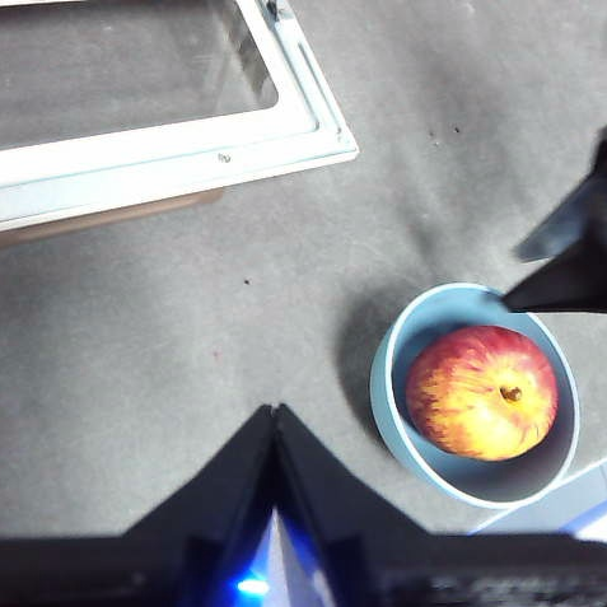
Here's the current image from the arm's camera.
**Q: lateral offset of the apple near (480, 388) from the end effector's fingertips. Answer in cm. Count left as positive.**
-10.7

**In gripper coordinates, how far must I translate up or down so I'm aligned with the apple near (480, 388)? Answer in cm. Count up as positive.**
-7.6

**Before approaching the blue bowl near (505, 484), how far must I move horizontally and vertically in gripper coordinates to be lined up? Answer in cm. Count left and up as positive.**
-12.7, -13.3

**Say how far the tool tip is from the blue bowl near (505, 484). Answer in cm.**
24.5

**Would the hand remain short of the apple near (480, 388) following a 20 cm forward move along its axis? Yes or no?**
no

